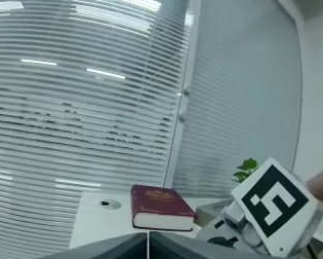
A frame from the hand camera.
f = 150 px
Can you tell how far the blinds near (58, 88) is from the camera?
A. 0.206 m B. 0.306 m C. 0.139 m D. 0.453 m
D. 0.453 m
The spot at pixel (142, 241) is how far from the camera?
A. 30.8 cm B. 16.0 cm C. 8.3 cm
C. 8.3 cm
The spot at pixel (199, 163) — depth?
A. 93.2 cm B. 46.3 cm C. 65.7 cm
C. 65.7 cm
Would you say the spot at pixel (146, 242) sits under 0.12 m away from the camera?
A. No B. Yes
B. Yes
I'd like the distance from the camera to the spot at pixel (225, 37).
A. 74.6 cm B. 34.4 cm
A. 74.6 cm
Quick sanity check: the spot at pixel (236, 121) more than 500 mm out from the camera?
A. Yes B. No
A. Yes
